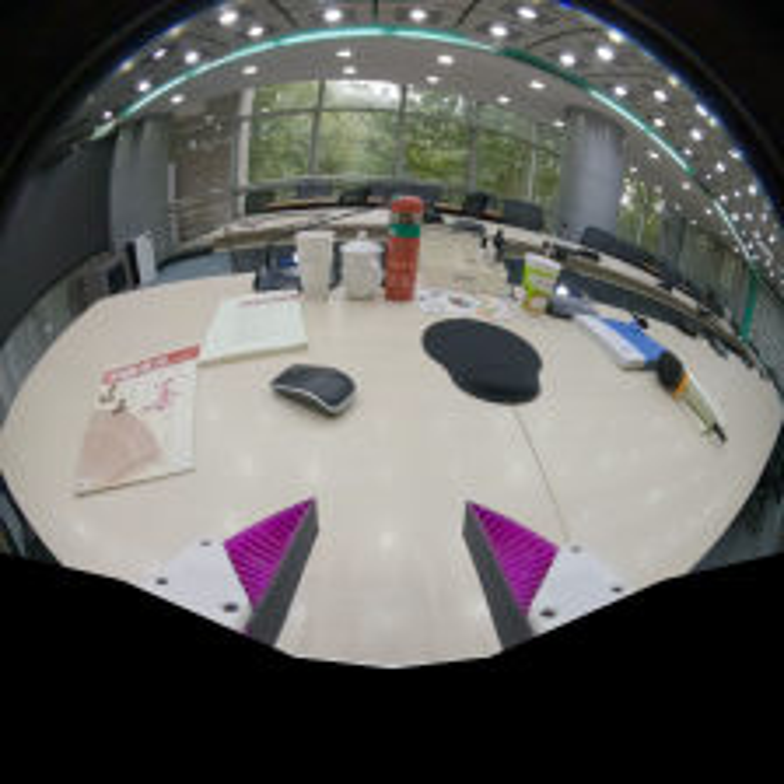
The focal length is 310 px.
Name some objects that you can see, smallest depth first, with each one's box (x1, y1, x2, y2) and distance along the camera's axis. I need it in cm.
black computer mouse: [270, 364, 357, 416]; 35.5 cm
black mouse pad: [424, 318, 542, 406]; 46.3 cm
red bottle: [385, 196, 424, 301]; 51.2 cm
white notebook: [200, 290, 308, 364]; 51.4 cm
white paper cup: [294, 231, 336, 301]; 52.9 cm
white lidded mug: [343, 231, 382, 298]; 56.2 cm
white paper cup: [522, 252, 560, 315]; 57.4 cm
sticker sheet: [416, 290, 511, 322]; 65.3 cm
black office chair: [340, 186, 371, 206]; 246.4 cm
black office chair: [462, 192, 490, 217]; 263.1 cm
black office chair: [581, 228, 616, 256]; 273.5 cm
black office chair: [500, 200, 542, 231]; 280.7 cm
black office chair: [298, 182, 332, 200]; 362.5 cm
black office chair: [245, 189, 276, 217]; 365.3 cm

